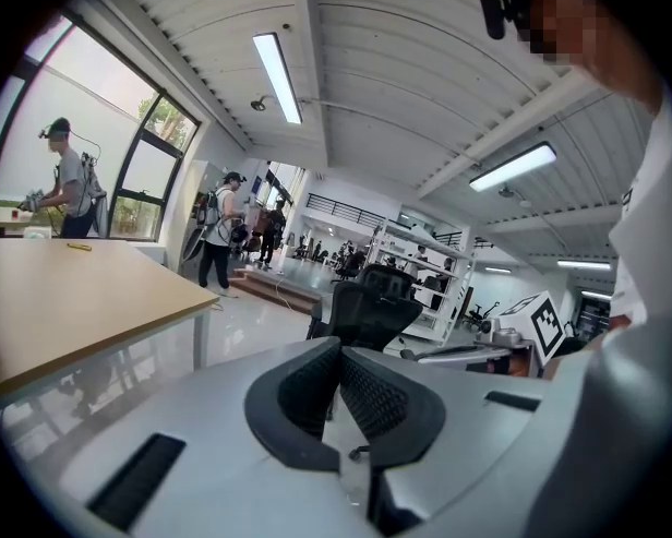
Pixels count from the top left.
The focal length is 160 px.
Give me the range from the camera to pixel (453, 159).
1.77m
distance camera pixel (309, 305)
2.86m
Figure out whether pixel (285, 327) or pixel (266, 169) is nearer the camera.
pixel (285, 327)
Depth of pixel (309, 189) from the viewer?
4.58m
In this picture, how far from the camera is pixel (450, 309)?
3.11m
How far apart, point to point, are pixel (309, 189) and pixel (450, 309)?
4.84m
How far away from the viewer does pixel (421, 244) sit?
3.01m
